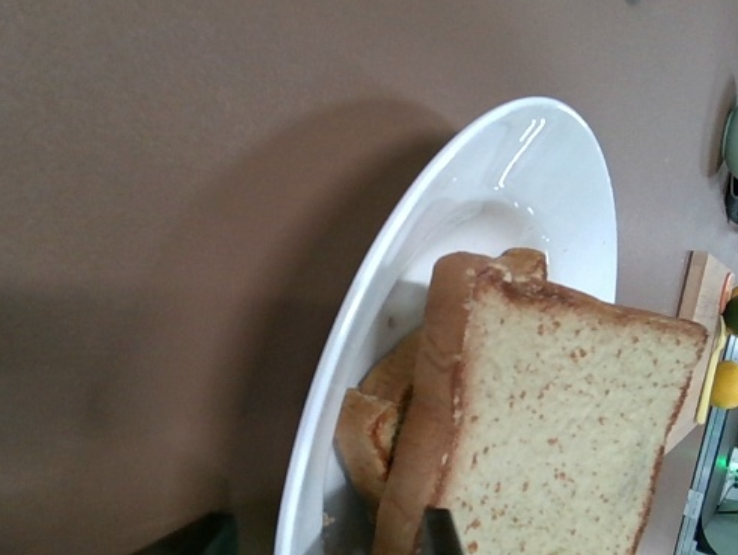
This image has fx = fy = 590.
Prompt: From where the camera sits, does the spot at x=393, y=513 lie nearer than the spot at x=208, y=243?
Response: Nope

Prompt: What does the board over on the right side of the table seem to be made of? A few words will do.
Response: Light-coloured wood

Prompt: Is distance camera to the spot at x=50, y=536 smaller than 5.3 cm?
Response: Nope

Prompt: In this image, which is closer: the plate at x=511, y=175 or the spot at x=237, y=157?
Response: The spot at x=237, y=157

Prompt: Roughly how far is the spot at x=50, y=536 from the plate at x=511, y=175 in the actual scene?
Response: 16.1 cm

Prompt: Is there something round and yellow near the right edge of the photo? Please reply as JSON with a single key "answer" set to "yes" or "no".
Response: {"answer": "yes"}

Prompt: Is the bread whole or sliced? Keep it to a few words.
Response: Cut into slices

